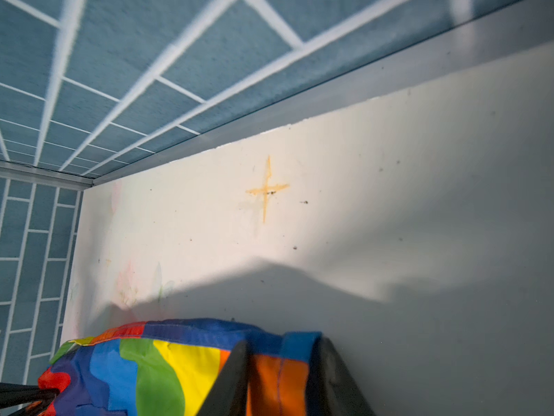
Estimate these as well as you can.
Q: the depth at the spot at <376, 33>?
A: 101 millimeters
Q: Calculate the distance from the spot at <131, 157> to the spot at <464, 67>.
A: 390 millimeters
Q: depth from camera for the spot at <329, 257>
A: 102 millimeters
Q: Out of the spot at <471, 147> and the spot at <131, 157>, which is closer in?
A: The spot at <471, 147>
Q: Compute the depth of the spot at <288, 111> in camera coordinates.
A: 144 millimeters
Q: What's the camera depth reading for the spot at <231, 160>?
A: 168 millimeters
